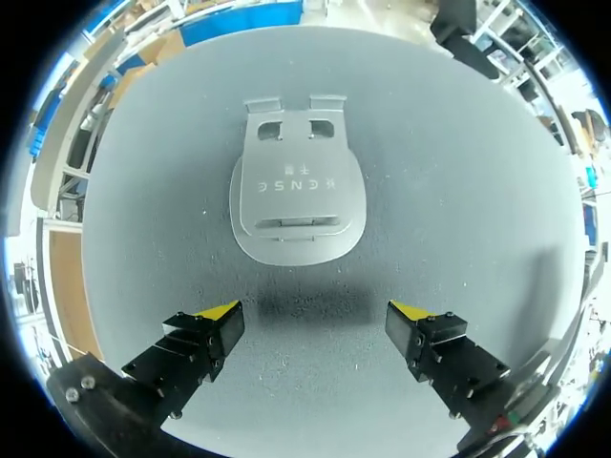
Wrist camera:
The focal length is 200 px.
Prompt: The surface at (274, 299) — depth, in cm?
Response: 11.8 centimetres, roughly.

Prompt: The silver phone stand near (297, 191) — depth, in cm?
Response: 10.2 centimetres, roughly.

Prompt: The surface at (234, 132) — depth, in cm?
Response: 12.3 centimetres, roughly.

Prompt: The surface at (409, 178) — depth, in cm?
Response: 12.6 centimetres, roughly.

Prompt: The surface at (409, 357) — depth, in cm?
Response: 7.4 centimetres, roughly.

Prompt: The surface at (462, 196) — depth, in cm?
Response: 12.8 centimetres, roughly.

